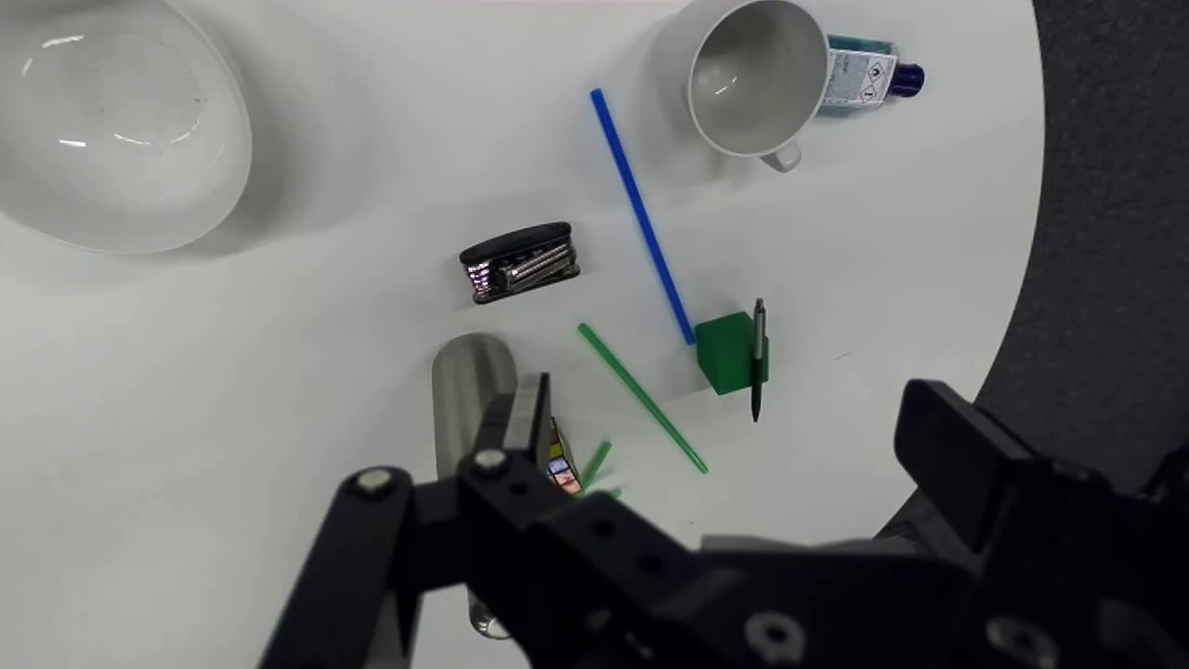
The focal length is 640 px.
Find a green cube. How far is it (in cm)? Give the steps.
Pixel: (726, 351)
Opposite edges: (723, 317), (731, 392)
Size in the image = √((731 − 723)² + (392 − 317)²) = 75 px
True size ≈ 6.9 cm
Depth = focal length × true size ÷ size in the image = 640 × 6.9 ÷ 75 = 58.9 cm
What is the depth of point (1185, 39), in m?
1.392
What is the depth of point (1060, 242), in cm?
162.7
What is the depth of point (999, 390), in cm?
189.0
